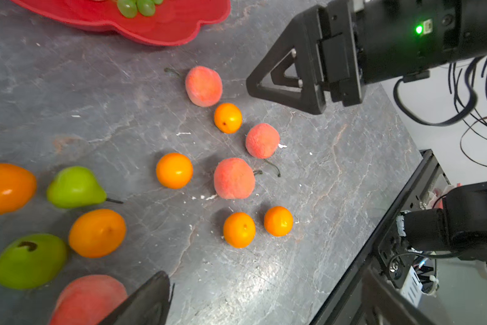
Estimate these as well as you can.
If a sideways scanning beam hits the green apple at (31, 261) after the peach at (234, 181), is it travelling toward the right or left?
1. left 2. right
1
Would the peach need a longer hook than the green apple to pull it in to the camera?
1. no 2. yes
2
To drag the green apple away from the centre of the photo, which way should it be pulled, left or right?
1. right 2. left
2
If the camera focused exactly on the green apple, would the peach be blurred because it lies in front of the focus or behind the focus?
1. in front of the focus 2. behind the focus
2
